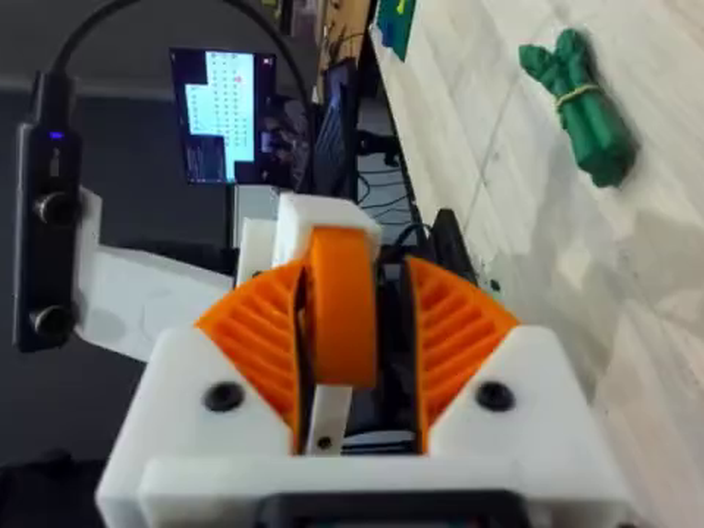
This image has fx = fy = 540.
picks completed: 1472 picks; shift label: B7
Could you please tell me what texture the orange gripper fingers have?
Parallel ridges or slats
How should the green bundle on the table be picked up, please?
Grip it gently around the middle, near the band, so that it stays together.
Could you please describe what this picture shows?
A white gripper with ridged orange fingers is seen beside a pale tabletop holding a tied green bundle, with a lit monitor and a black camera-like device in the dark background.
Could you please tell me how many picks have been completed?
1472 picks
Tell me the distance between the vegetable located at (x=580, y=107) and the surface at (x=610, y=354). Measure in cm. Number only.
13.1
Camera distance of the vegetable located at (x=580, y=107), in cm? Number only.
28.2
